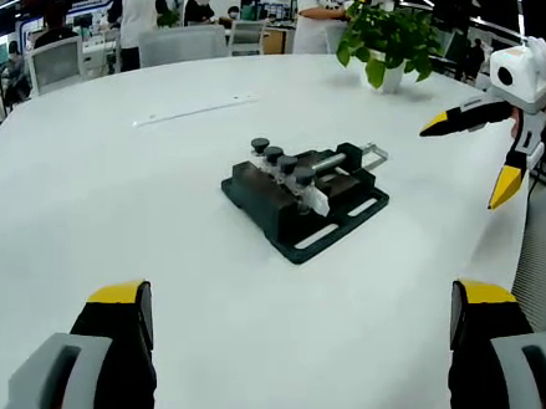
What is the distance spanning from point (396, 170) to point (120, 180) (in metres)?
0.386

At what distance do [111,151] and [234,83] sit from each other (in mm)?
436

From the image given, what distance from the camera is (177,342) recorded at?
16.2 cm

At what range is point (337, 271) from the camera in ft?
0.719

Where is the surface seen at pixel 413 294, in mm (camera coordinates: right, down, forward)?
(119, 82, 196)

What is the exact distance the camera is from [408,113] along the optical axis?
1.908 feet

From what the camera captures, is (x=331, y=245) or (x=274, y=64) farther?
(x=274, y=64)

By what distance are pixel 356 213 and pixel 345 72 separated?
88.0 cm

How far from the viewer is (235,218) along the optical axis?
0.268 metres

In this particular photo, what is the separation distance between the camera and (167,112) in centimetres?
49.2

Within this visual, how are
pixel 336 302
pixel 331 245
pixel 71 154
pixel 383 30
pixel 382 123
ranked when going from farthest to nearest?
1. pixel 383 30
2. pixel 382 123
3. pixel 71 154
4. pixel 331 245
5. pixel 336 302

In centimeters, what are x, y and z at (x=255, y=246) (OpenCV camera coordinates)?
(-1.6, 3.9, 23.9)

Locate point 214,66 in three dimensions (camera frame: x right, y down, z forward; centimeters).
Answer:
(-23.5, -52.0, 89.2)

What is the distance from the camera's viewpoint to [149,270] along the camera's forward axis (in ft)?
0.684

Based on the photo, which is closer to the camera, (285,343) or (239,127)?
(285,343)

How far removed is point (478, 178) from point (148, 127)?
59.9 cm

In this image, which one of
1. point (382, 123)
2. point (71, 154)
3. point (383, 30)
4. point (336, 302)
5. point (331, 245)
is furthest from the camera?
point (383, 30)

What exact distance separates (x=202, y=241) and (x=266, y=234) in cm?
6.1

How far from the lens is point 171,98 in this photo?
0.563 meters

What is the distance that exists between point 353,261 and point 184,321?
152 millimetres

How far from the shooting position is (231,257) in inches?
8.97

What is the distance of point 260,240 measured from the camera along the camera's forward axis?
24.5 cm

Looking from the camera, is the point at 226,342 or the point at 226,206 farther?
the point at 226,206
